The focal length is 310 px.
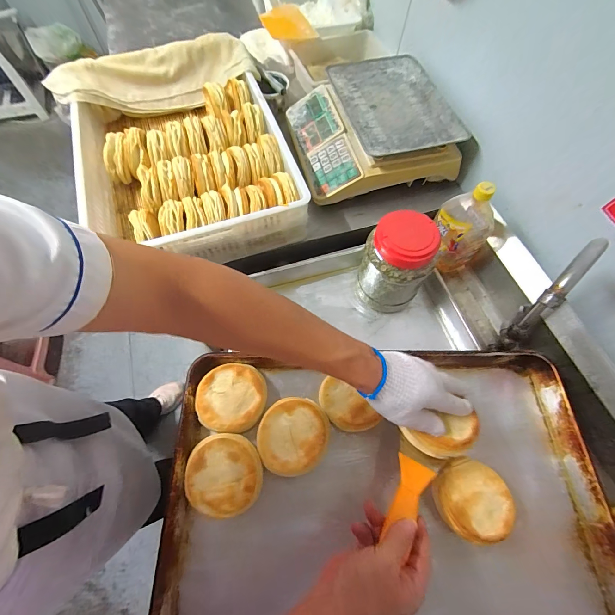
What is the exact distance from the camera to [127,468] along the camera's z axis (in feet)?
2.228

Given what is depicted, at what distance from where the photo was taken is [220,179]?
0.638 meters

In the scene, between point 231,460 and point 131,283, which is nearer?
point 131,283

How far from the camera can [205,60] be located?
82.5cm

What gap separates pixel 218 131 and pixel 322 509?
75.4cm

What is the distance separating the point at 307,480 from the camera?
48.3 centimetres

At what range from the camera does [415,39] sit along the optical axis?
88.5cm

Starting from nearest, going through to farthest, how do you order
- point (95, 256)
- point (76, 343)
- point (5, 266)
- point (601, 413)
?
1. point (5, 266)
2. point (95, 256)
3. point (601, 413)
4. point (76, 343)

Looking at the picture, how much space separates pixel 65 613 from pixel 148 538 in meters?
0.314

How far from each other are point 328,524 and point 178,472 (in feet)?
0.755

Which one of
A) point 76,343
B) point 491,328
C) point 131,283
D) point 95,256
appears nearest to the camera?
point 95,256

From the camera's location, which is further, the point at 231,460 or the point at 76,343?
the point at 76,343

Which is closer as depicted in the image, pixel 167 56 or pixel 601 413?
pixel 601 413

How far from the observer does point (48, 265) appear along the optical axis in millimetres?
200

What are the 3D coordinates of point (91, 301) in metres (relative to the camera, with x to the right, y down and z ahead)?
(-0.155, -0.004, 0.221)

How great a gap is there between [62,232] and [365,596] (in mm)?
406

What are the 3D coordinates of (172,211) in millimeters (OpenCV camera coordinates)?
(-250, -179, 571)

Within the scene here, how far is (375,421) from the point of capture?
18.72 inches

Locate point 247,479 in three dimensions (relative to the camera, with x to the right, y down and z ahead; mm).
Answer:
(-86, 246, 440)

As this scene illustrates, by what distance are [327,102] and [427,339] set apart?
2.105 feet

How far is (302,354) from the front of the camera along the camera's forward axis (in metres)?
0.331

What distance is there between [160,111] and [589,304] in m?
1.092

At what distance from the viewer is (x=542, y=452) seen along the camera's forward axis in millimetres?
499
